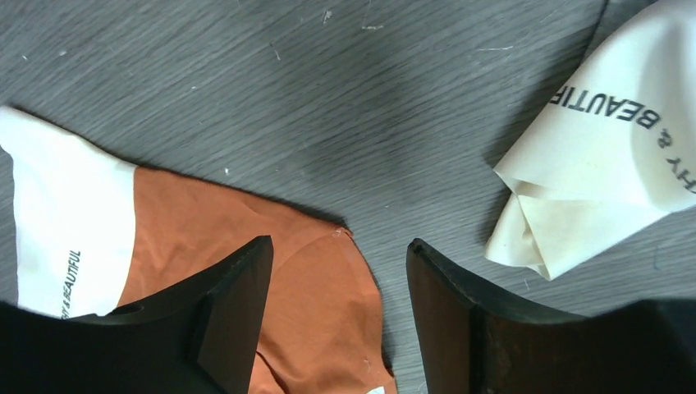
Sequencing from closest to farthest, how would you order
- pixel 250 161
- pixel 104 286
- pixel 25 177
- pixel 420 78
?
pixel 420 78, pixel 250 161, pixel 25 177, pixel 104 286

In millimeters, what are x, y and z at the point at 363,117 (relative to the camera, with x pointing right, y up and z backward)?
(8, 36, -153)

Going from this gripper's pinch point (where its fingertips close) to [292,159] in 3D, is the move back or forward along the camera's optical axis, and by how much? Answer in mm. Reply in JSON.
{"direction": "forward", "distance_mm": 19}

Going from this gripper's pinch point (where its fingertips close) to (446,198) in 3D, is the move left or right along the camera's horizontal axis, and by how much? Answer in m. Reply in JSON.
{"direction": "right", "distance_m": 0.051}

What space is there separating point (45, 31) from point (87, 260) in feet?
0.44

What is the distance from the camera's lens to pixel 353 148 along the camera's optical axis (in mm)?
160

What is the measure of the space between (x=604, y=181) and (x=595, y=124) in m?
0.03

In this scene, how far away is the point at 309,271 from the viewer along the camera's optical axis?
7.73 inches

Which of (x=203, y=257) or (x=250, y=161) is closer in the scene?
(x=250, y=161)

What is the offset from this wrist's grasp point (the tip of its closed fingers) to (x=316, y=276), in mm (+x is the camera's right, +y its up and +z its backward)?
(-12, -23, -48)

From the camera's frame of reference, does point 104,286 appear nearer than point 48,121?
No

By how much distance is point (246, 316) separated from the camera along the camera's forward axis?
0.370 feet

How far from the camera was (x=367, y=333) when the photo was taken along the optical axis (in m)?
0.21

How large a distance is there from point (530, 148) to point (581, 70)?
30 mm

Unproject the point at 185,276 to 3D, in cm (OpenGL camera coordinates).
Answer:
(-9.5, -4.5, -21.2)

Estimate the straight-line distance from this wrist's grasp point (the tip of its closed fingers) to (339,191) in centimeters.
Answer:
3.2

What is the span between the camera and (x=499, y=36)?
13.1cm

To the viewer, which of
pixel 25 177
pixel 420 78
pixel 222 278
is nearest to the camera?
pixel 222 278

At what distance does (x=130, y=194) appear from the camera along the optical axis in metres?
0.19

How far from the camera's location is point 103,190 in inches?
7.51

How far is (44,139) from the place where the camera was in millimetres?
183

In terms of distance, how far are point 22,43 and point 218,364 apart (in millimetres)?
180

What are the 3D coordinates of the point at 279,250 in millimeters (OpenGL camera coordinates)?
(-35, -27, -191)

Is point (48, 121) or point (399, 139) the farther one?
point (48, 121)

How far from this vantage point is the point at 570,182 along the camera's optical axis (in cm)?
13.6

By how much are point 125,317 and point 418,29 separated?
0.428 ft

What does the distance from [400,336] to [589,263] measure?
0.10 meters
